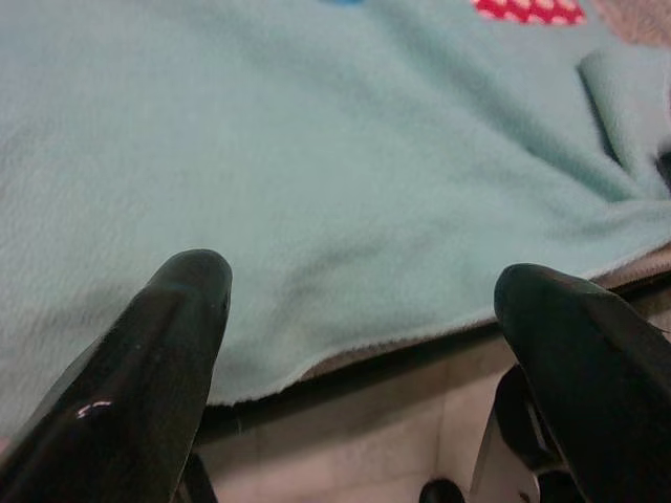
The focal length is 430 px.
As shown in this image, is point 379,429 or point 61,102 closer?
point 61,102

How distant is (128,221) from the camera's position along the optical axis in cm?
14.0

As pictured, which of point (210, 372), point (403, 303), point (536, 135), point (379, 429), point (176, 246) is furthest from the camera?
point (379, 429)

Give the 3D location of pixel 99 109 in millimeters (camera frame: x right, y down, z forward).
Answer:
(-88, -52, 156)

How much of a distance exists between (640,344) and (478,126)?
0.17 meters

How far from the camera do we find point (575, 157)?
23.1 cm

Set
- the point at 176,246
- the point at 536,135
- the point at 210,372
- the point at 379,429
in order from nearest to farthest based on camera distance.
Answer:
the point at 210,372 < the point at 176,246 < the point at 536,135 < the point at 379,429

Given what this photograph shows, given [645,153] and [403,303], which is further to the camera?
[645,153]

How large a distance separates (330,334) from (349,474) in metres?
0.52

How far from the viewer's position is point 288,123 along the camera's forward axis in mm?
181

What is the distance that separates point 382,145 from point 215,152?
7.3 centimetres

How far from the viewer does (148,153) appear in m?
0.15

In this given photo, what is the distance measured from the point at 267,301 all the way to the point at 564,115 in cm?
21.1

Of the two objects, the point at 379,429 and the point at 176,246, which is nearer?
the point at 176,246

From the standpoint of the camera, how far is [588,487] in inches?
2.70

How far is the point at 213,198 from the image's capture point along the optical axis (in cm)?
15.3

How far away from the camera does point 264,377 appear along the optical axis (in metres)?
0.15

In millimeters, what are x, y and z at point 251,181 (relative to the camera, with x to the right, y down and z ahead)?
(-33, -26, 161)

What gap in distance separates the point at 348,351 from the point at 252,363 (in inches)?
1.64

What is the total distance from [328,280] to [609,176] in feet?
0.59

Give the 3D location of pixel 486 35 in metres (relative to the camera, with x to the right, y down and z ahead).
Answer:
(0.096, -0.138, 0.271)

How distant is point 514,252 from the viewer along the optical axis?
0.20 meters

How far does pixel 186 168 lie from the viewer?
0.511 ft
